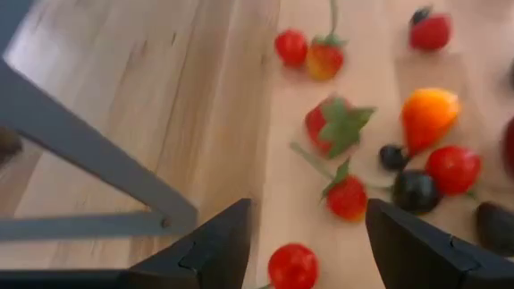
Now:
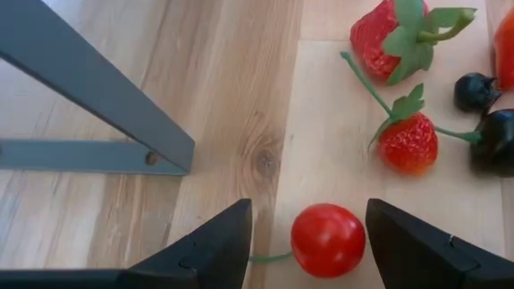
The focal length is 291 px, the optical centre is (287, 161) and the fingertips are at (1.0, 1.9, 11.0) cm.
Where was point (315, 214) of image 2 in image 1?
[284, 252]
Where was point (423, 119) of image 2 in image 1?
[354, 181]
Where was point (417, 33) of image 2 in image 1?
[342, 125]
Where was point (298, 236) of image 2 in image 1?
[273, 269]
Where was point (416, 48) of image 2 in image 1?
[342, 135]
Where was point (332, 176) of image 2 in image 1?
[297, 225]
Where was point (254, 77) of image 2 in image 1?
[238, 157]
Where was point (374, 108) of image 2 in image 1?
[322, 175]
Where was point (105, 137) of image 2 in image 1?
[128, 209]
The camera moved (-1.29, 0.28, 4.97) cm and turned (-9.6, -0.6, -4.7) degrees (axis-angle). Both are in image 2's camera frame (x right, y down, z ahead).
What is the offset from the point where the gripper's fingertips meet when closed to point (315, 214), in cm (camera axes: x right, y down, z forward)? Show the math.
In image 1: (284, 252)
Lens distortion: small
Without the rotation = (284, 252) rotated by (9.6, 0.6, 4.7) degrees = (282, 200)
Parallax in x = 282 − 315 = -33 px
Pixels from centre = 282 − 287 = -5 px
Depth = (focal length × move right − pixels from centre × move ahead) / parallax = (291 × (-1.29) − (-5) × 4.97) / (-33) = (-375.39 − (-24.85)) / (-33) = -350.54 / (-33) = 10.6 cm
Right of the camera = (x − centre x) × depth / focal length = (315 − 287) × 10.6 / 291 = 1.0 cm
Down from the camera = (y − centre y) × depth / focal length = (214 − 161) × 10.6 / 291 = 1.9 cm
Offset = (right, down, depth) − fingertips = (1.0, 1.9, 10.6) − (1.0, 1.9, 11.0) = (0.0, 0.0, -0.4) cm
Between the fingers? yes
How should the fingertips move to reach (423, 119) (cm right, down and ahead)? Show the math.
In image 1: (354, 181)
Lens distortion: small
Without the rotation = (354, 181) rotated by (9.6, 0.6, 4.7) degrees = (357, 138)
Parallax in x = 357 − 423 = -66 px
Pixels from centre = 357 − 287 = 70 px
Depth = (focal length × move right − pixels from centre × move ahead) / parallax = (291 × (-1.29) − 70 × 4.97) / (-66) = (-375.39 − 347.9) / (-66) = -723.29 / (-66) = 11.0 cm
Right of the camera = (x − centre x) × depth / focal length = (423 − 287) × 11.0 / 291 = 5.1 cm
Down from the camera = (y − centre y) × depth / focal length = (119 − 161) × 11.0 / 291 = -1.6 cm
Offset = (right, down, depth) − fingertips = (5.1, -1.6, 11.0) − (1.0, 1.9, 11.0) = (4.1, -3.5, 0.0) cm
Between the fingers? no
